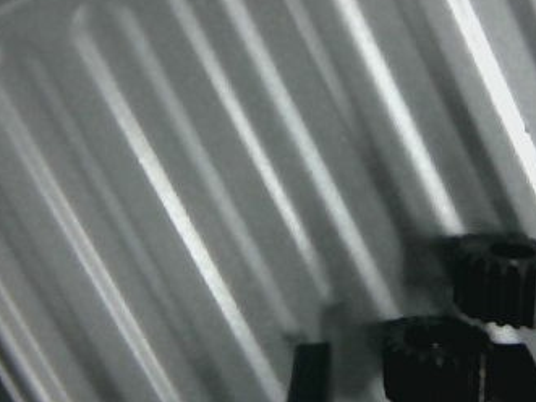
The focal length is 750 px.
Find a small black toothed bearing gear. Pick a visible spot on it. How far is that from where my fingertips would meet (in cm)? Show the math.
Where the fingertips would meet: at (410, 389), depth ~ 16.0 cm
Small black toothed bearing gear: at (436, 357), depth ~ 14.3 cm
Forward = object depth - fingertip depth = 14.3 - 16.0 = -1.7 cm
Right of the fingertips ~ 0.4 cm
Down from the fingertips ~ -1.2 cm
Straight-line distance = sqrt(forward**2 + right**2 + down**2) = sqrt((-1.7)**2 + 0.4**2 + (-1.2)**2) = 2.1 cm
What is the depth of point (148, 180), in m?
0.155
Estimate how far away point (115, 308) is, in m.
0.158
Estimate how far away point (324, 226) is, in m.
0.158
